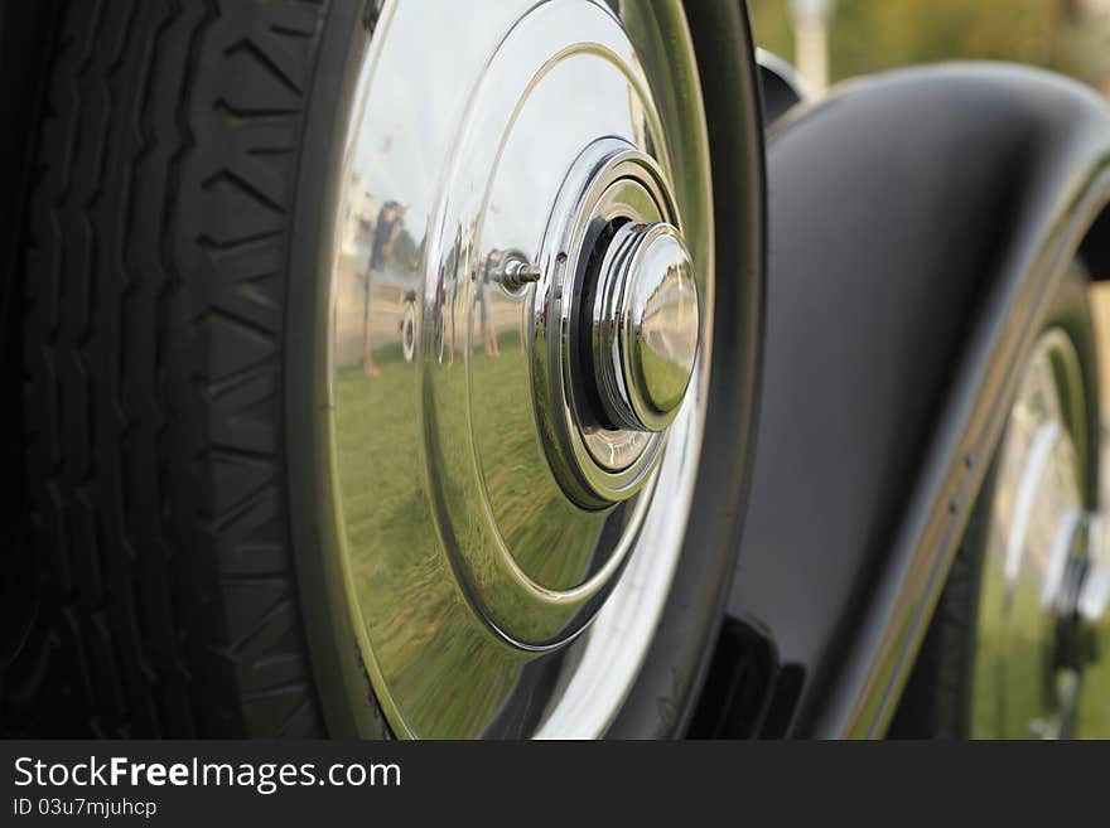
Question: Looking at this photo, is the spot at (555, 350) or the spot at (684, 606) farther from where the picture was taken?
Answer: The spot at (684, 606)

Question: At what distance from the camera does the black rubber tire at pixel (963, 585) appear? Roughly is fine.
Answer: 229 centimetres

Question: Which of these is closer to the viewer: the spot at (172, 243) or the spot at (795, 503)?
Answer: The spot at (172, 243)

Question: Give me the direct distance from the black rubber tire at pixel (963, 585) to the spot at (555, 350). Roughly is fine.
Answer: 85 centimetres

